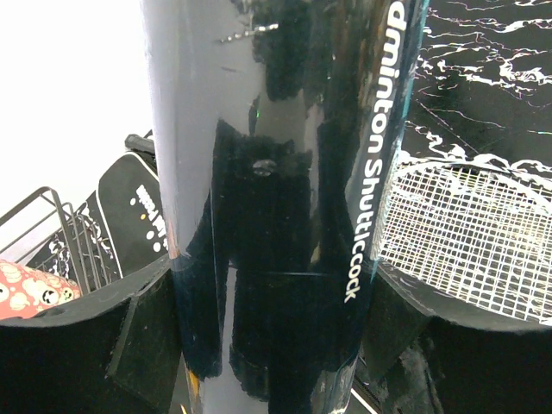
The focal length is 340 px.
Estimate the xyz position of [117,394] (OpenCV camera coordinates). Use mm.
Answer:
(-38, 44, 78)

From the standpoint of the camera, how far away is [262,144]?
6.9 centimetres

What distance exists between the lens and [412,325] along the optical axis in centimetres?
8.4

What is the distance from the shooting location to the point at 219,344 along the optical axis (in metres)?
0.097

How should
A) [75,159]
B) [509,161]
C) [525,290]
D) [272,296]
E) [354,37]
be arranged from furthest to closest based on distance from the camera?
[75,159]
[509,161]
[525,290]
[272,296]
[354,37]

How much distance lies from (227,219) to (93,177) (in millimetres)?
626

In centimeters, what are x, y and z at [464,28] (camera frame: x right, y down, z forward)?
(27.1, -26.2, 48.1)

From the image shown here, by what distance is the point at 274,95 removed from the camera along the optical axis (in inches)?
2.56

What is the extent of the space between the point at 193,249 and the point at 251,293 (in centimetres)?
1.9

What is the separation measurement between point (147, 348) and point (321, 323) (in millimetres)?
50

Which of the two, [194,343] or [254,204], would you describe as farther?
[194,343]

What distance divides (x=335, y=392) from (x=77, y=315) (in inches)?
3.25

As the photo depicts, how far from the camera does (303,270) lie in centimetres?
8.3

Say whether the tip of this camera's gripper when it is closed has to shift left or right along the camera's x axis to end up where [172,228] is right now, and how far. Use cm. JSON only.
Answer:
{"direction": "left", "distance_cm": 2.7}

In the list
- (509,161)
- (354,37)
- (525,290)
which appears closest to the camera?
(354,37)

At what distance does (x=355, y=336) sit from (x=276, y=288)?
1.47 inches

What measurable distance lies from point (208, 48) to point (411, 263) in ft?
1.115

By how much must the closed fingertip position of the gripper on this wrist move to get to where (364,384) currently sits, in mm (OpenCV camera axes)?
(81, 140, 155)

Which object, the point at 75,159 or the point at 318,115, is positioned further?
the point at 75,159

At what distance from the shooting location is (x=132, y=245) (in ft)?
1.580

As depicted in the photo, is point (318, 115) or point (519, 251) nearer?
point (318, 115)

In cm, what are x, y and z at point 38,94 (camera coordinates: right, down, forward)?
(-35.4, -17.2, 49.3)

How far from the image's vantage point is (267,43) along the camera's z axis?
6.1 cm

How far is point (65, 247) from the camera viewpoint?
0.568m

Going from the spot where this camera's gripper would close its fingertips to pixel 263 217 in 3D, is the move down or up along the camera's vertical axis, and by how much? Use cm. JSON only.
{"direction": "up", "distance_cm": 1.8}

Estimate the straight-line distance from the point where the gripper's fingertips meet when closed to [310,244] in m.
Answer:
0.071

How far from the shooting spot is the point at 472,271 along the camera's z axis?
329 millimetres
